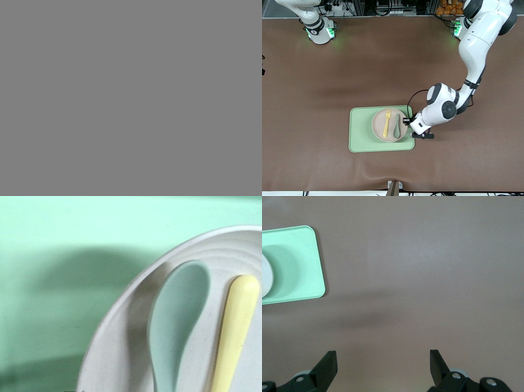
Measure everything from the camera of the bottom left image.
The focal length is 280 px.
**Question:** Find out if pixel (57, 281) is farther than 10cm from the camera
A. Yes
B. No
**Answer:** A

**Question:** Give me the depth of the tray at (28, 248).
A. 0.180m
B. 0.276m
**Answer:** A

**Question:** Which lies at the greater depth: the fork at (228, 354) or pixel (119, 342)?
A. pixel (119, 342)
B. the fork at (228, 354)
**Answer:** B

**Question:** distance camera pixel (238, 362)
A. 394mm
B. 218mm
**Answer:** B

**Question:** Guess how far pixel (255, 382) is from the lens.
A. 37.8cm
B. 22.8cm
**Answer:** B

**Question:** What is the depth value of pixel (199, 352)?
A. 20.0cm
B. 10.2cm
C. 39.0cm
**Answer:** A

